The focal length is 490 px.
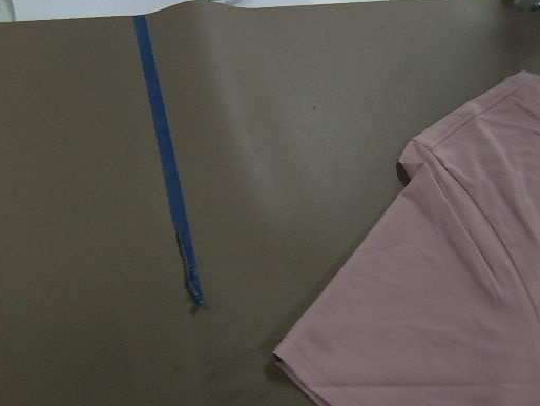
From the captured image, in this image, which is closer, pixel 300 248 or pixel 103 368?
pixel 103 368

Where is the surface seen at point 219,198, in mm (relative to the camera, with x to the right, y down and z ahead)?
(-35, -3, 330)

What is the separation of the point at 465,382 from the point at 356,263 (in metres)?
0.09

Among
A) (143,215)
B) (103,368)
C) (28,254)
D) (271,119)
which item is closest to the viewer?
(103,368)

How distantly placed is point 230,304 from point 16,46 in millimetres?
254

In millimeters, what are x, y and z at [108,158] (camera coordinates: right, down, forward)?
(-110, -31, 329)

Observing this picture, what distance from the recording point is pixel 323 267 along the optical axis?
0.32 metres

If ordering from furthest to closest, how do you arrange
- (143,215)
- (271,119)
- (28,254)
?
(271,119)
(143,215)
(28,254)

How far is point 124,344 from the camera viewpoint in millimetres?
274

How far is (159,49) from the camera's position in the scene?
383 mm

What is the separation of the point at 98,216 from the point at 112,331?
2.95 inches

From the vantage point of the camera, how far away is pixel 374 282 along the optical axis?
32.1cm

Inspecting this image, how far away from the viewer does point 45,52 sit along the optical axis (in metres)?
0.36

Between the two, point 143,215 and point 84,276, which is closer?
point 84,276

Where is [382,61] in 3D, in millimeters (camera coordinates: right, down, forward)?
(97, -122, 425)

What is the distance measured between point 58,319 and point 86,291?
0.069 feet

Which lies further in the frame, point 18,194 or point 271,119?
point 271,119

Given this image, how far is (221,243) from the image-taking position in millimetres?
315

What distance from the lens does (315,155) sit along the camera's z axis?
363mm

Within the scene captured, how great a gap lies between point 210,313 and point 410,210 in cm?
16.0

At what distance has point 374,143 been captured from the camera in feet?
1.24

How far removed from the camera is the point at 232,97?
0.37 metres

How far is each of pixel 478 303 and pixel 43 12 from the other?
501 millimetres
